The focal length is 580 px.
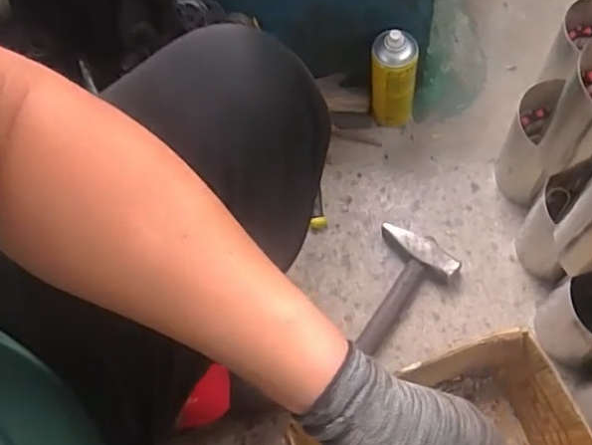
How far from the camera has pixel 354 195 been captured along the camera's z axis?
881 mm

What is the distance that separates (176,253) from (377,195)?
1.907 ft

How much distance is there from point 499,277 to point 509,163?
0.173 metres

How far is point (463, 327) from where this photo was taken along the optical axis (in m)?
0.779

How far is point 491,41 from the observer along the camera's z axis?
0.946 m

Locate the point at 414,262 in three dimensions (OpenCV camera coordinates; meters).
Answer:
(0.172, 0.057, 0.796)

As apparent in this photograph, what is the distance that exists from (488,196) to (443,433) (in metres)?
0.589

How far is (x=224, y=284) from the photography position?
32.9cm

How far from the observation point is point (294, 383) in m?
0.325

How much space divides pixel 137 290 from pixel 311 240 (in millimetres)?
545

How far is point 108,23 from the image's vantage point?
35.54 inches

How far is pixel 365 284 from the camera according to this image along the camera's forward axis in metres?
0.816

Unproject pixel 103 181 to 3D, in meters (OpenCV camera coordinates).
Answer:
(-0.096, -0.021, 0.319)

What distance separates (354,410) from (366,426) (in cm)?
1.1

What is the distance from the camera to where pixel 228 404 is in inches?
27.49

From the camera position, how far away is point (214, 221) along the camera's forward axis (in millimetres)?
344

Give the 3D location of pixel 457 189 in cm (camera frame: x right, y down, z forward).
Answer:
(25.2, -4.9, 86.2)
